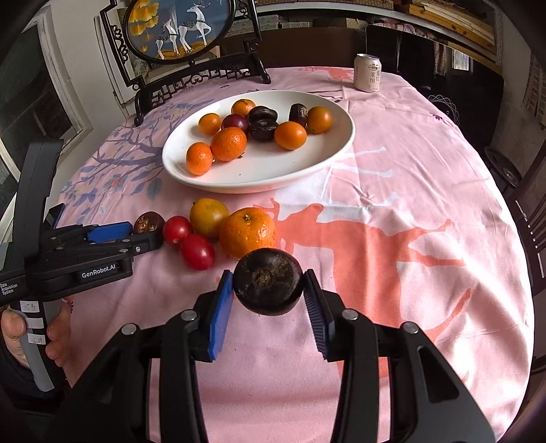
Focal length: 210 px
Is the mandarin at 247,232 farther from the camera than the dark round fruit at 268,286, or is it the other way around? the mandarin
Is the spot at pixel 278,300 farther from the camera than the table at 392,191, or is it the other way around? the table at 392,191
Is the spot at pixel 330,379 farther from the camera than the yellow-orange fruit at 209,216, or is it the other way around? the yellow-orange fruit at 209,216
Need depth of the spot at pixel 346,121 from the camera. 23.8 centimeters
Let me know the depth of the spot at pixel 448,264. 13.0 centimeters
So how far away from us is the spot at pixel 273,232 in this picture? 16.1 centimeters
